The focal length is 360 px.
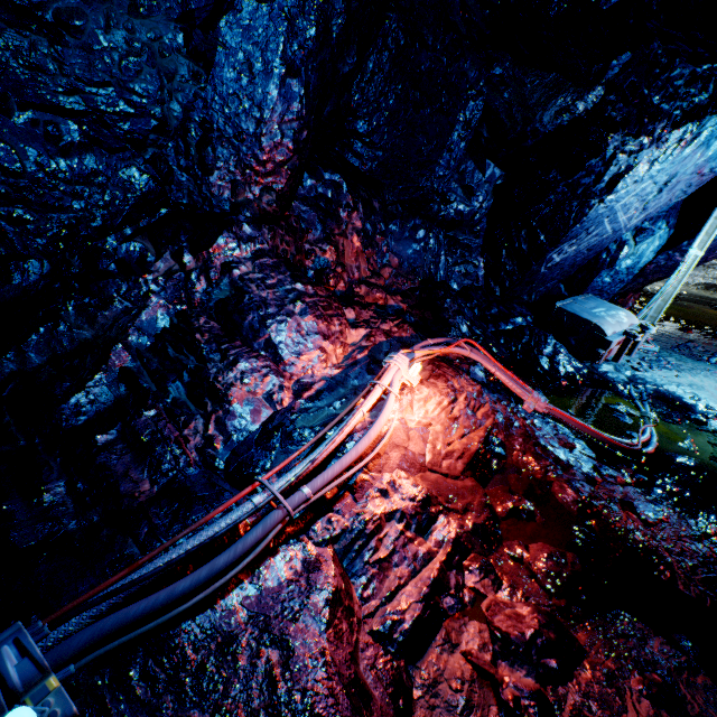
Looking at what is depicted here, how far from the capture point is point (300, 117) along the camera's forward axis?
3.04 meters

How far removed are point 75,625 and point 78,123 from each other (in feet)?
9.12

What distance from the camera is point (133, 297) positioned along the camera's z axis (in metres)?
2.81

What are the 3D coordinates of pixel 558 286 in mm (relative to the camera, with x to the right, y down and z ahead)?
(4240, -1532, 7602)

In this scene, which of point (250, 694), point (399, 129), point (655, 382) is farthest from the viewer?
point (655, 382)

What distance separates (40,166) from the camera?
7.39 ft

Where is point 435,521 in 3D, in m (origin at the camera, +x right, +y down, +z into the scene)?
(0.56, 1.18, 2.59)

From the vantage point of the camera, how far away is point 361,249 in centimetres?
427

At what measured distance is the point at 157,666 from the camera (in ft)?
4.70

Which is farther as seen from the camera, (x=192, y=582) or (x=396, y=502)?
(x=396, y=502)

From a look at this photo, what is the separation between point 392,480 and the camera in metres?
2.66

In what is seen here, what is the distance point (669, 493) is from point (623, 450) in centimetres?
59

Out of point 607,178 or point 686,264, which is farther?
point 686,264

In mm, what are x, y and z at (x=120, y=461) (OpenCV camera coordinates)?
(-1436, 618, 2162)

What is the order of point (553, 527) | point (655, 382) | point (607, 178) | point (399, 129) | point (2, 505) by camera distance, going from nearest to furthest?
point (2, 505)
point (553, 527)
point (399, 129)
point (607, 178)
point (655, 382)

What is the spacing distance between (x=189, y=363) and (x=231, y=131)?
1919 mm

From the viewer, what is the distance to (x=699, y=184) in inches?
234

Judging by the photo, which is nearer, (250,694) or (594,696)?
(250,694)

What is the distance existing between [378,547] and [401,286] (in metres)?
3.36

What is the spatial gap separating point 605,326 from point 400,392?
4953mm

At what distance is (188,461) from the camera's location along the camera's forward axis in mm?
2318

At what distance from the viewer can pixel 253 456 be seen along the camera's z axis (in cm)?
247

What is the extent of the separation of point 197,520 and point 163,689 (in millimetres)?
729
